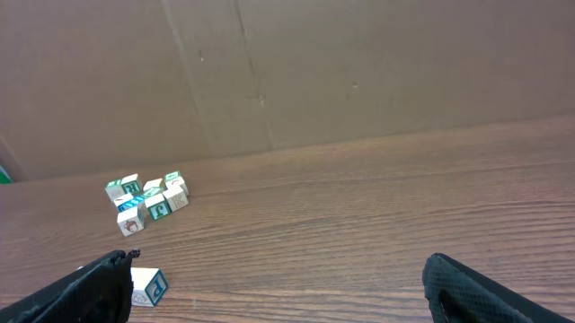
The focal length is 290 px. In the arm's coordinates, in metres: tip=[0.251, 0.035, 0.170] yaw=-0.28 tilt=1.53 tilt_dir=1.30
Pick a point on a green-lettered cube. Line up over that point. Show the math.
Green-lettered cube: at (156, 203)
Spot straight below the gripper: below the image
Gap right in the image ≈ -0.251 m
Gap up in the image ≈ 0.326 m
Image right, in the arm's axes = (cos(yaw), sin(yaw)) = (cos(-0.28), sin(-0.28)) = (0.961, -0.276)
Image up, in the arm's axes = (-sin(yaw), cos(yaw)) = (0.276, 0.961)
Move = gap right × image right + gap up × image up = -0.251 × (0.961, -0.276) + 0.326 × (0.276, 0.961) = (-0.151, 0.383) m
New position = tip + move = (0.251, 0.035) + (-0.151, 0.383) = (0.100, 0.418) m
Length of the move = √((-0.151)² + 0.383²) = 0.412 m
Lined up before the move (within 0.02 m)? 0.412 ≥ 0.02, so no
